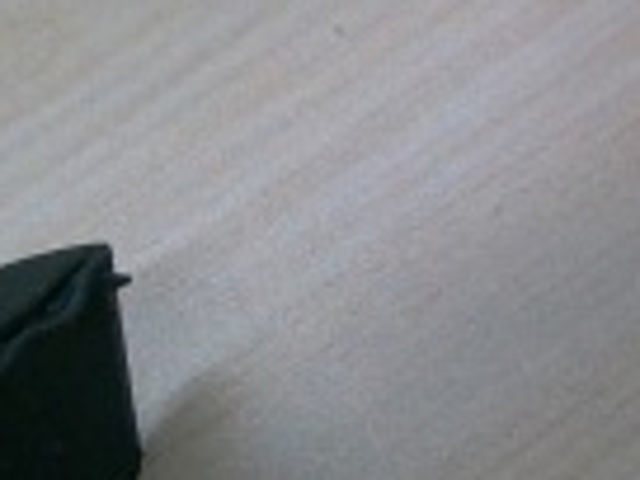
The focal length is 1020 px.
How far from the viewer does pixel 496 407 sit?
9.7 centimetres

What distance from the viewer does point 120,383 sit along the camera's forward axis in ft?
0.291

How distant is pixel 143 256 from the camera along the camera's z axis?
0.112 metres

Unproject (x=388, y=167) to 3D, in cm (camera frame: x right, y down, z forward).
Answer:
(0.8, -0.8, 11.1)

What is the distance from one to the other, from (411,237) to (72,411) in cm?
4.0

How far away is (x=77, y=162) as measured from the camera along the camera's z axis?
0.389ft

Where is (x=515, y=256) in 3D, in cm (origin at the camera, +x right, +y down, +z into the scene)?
(2.0, 0.2, 10.4)

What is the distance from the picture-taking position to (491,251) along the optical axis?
4.12 inches

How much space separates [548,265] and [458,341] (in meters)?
0.012

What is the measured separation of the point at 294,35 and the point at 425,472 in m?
0.054

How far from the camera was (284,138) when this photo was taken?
0.378ft

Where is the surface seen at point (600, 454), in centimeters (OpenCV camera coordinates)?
(2.7, 2.0, 9.3)

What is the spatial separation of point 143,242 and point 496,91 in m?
0.041

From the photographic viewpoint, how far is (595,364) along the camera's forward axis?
0.097 m

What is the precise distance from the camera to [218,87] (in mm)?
120

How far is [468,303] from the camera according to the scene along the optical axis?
0.337 feet
